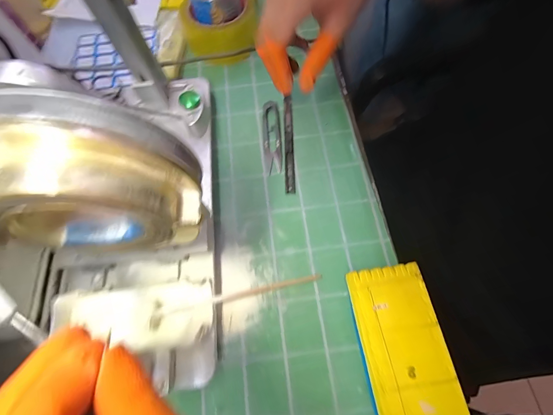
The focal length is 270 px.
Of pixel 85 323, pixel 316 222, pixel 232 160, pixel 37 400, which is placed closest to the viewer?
pixel 37 400

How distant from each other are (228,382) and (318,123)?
0.992 feet

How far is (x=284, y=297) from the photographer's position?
273 millimetres

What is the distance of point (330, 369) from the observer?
0.812 ft

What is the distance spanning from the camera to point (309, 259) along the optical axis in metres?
0.287

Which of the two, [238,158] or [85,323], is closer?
[85,323]

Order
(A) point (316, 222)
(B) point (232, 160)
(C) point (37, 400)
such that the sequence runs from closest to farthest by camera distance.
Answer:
(C) point (37, 400) → (A) point (316, 222) → (B) point (232, 160)

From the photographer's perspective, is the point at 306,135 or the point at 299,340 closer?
the point at 299,340

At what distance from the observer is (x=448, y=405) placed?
0.707ft

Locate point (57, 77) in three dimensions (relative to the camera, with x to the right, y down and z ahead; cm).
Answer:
(-9.7, -5.7, 12.1)

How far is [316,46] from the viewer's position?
0.261 m

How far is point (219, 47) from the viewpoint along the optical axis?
0.377 meters

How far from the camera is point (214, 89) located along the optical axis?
14.94 inches

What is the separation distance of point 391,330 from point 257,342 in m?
0.122

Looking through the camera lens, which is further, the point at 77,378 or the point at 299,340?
the point at 299,340

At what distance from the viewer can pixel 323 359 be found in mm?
250

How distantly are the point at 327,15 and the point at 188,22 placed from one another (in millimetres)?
222

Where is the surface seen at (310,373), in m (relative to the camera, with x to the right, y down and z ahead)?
(0.030, 0.150, 0.246)

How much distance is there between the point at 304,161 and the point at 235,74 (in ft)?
0.572

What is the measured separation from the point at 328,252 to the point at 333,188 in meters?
0.075

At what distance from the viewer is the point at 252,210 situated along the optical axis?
0.308 meters

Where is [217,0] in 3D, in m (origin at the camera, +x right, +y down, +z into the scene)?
(-0.072, -0.252, 0.334)

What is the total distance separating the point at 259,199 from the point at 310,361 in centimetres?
17.1
